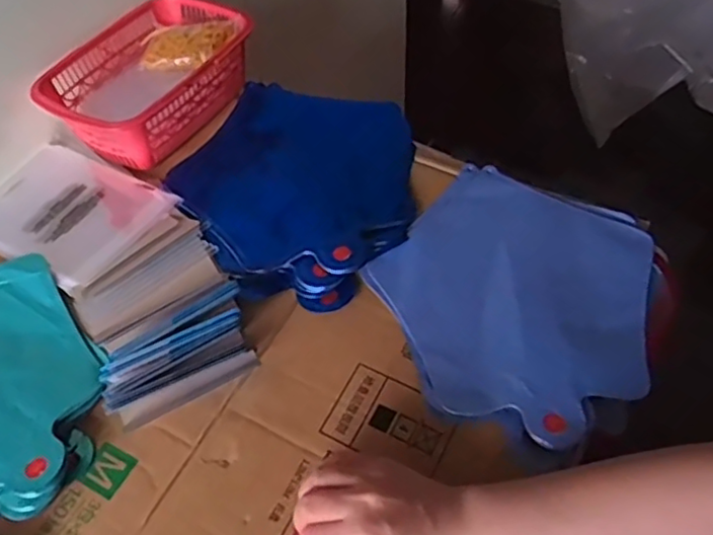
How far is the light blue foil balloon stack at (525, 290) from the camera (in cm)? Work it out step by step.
Edges: (361, 271), (654, 271)
Physical size ~ 24.8 cm
Apparent size = 654 - 361 = 293 px
Focal length ~ 650 px
Distance = focal length * physical size / apparent size = 650 * 24.8 / 293 = 55.0 cm
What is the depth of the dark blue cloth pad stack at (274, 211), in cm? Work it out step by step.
Edges: (162, 183), (411, 184)
Physical size ~ 23.9 cm
Apparent size = sqrt((411 - 162)**2 + (184 - 183)**2) = 249 px
Distance = focal length * physical size / apparent size = 650 * 23.9 / 249 = 62.4 cm
